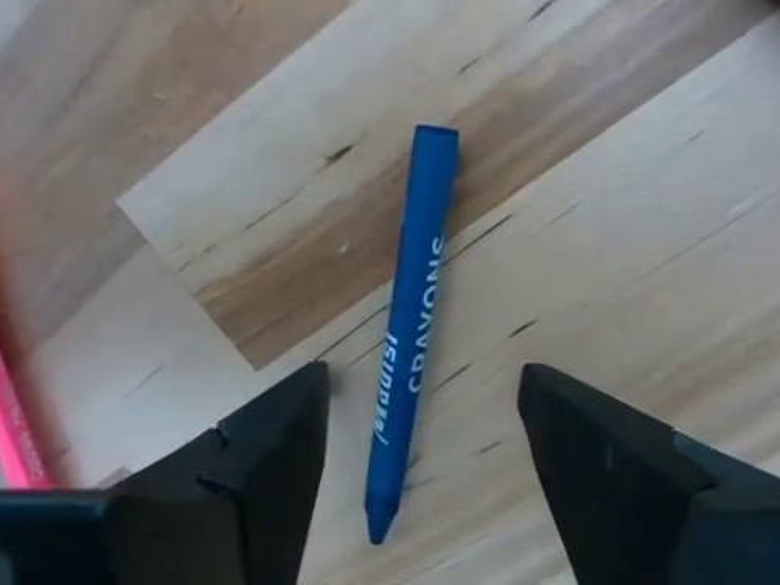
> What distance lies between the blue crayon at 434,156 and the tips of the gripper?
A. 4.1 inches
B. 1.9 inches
B.
